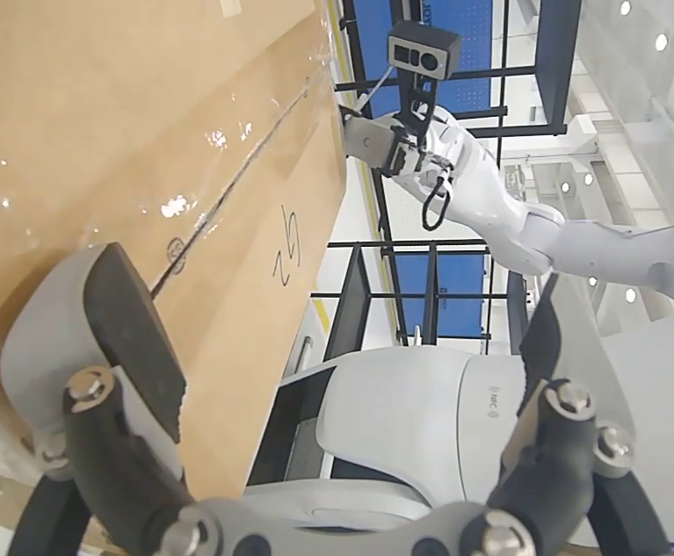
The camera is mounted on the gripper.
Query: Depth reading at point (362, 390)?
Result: 578 mm
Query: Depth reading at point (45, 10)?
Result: 92 mm
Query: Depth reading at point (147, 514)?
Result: 63 mm
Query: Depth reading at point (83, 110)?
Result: 103 mm
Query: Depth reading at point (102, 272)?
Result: 86 mm
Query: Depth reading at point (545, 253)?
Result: 594 mm
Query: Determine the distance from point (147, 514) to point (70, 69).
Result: 100 mm
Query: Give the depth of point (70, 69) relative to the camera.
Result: 99 mm
